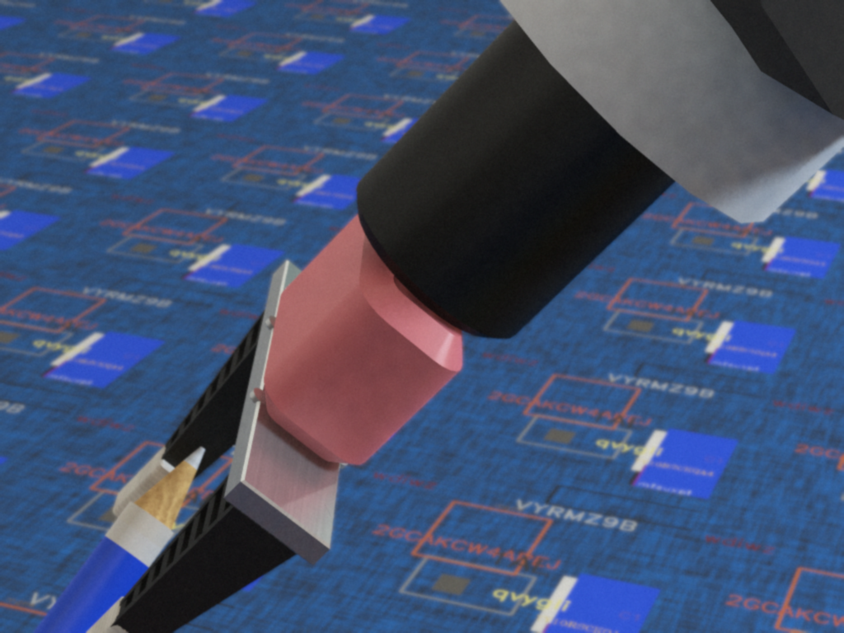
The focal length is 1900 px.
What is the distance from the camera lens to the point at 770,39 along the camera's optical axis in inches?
12.28

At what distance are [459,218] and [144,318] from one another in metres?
1.22

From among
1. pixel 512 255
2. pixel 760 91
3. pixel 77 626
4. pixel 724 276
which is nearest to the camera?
pixel 760 91

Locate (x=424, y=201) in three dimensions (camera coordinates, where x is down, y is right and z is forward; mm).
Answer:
(-23, 1, 373)

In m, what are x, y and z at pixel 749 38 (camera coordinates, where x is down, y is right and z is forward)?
(-0.048, 0.056, 0.325)

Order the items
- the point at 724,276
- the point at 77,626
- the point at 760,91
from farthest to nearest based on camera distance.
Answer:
1. the point at 724,276
2. the point at 77,626
3. the point at 760,91

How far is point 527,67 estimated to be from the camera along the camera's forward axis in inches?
14.32

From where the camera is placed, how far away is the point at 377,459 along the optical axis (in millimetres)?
1327

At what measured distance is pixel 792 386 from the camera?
1.46 meters

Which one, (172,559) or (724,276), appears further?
(724,276)

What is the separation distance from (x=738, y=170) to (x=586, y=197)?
0.03 meters

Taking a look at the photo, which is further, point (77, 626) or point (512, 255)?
point (77, 626)

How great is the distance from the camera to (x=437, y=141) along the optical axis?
0.37 m

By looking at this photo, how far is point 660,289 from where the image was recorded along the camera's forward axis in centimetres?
165.1

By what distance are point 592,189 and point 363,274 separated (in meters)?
0.05

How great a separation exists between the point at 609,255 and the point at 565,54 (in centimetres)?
139.8

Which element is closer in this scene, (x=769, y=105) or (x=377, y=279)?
(x=769, y=105)

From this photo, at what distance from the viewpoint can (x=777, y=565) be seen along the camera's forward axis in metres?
1.20

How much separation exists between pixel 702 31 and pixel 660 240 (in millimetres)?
1449

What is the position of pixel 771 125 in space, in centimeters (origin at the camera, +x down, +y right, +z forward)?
(-3.4, 6.3, 34.3)

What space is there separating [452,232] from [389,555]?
847 mm

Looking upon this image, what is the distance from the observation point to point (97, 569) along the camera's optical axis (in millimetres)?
435

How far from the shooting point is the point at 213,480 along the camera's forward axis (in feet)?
4.24
